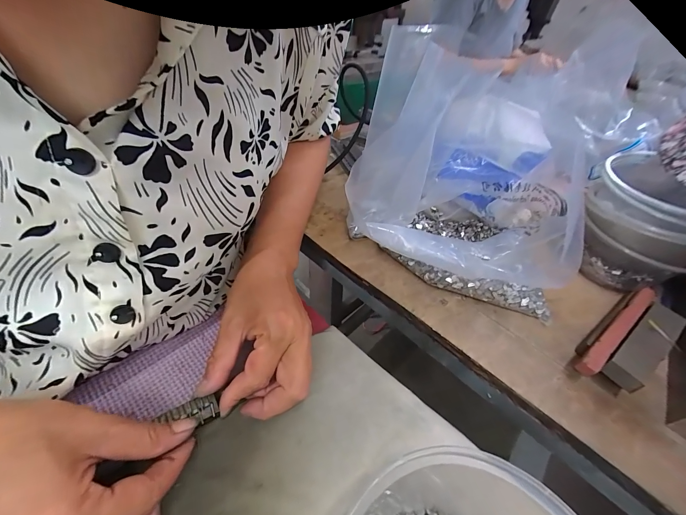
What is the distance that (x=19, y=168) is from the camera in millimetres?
137

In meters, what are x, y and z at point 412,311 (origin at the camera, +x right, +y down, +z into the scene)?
(0.064, 0.050, 0.276)

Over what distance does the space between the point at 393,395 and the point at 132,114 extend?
258mm

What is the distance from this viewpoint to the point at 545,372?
249 millimetres

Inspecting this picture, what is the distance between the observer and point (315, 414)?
0.726 ft

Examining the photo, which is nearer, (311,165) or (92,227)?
(92,227)

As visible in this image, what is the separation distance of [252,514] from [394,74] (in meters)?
0.327

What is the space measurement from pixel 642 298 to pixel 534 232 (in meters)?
0.118

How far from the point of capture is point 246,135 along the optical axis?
0.607 feet

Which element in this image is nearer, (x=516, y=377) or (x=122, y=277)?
(x=122, y=277)

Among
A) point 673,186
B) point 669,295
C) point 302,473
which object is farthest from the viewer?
point 669,295

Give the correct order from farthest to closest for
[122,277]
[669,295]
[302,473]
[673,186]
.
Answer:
[669,295]
[673,186]
[302,473]
[122,277]

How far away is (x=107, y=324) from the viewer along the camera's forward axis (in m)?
0.180

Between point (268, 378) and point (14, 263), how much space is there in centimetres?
15.2

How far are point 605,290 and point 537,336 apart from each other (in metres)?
0.124

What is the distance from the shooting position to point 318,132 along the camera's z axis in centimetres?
31.4

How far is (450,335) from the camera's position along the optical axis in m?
0.260

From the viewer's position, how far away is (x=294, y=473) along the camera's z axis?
0.198 meters

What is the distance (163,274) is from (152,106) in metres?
0.098

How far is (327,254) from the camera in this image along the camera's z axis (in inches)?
12.76

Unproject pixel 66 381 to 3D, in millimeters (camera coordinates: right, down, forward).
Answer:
(-169, 76, 183)

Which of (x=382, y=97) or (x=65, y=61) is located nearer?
(x=65, y=61)

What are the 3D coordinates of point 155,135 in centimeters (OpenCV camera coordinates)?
(-9.6, -6.2, 15.2)
